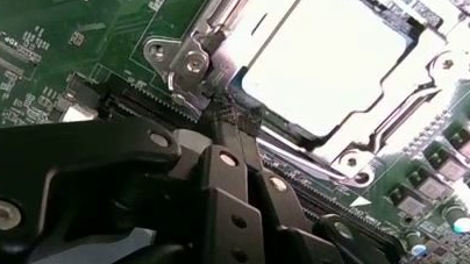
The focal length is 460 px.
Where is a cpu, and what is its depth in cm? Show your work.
Pixel: (332, 57)
Opposite edges: (286, 118), (368, 9)
Apparent size = √((368 - 286)² + (118 - 9)²) = 136 px
Physical size ≈ 4.3 cm
Depth = focal length × physical size / apparent size = 460 × 4.3 / 136 = 14.5 cm
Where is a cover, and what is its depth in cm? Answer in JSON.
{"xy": [221, 34], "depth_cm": 14.8}
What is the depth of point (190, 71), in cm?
15.6
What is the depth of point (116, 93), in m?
0.164
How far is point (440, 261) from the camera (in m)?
0.205
